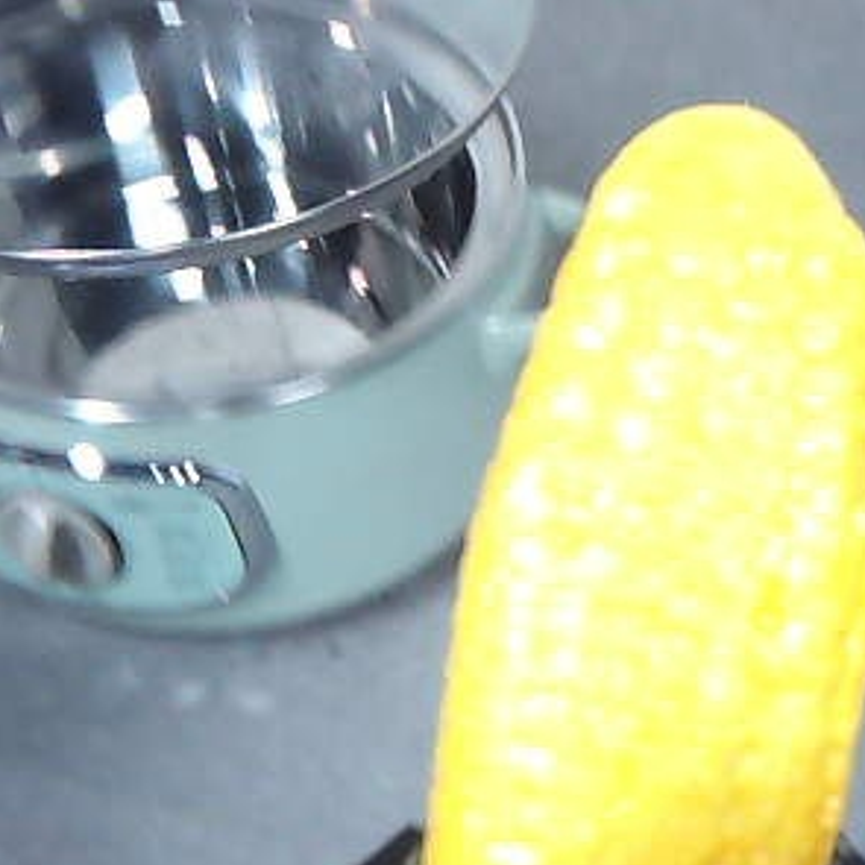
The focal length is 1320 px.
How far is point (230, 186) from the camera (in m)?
0.538
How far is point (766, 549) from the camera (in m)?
0.102
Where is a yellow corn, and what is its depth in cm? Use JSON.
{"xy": [664, 670], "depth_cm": 10.0}
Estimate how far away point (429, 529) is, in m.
0.491
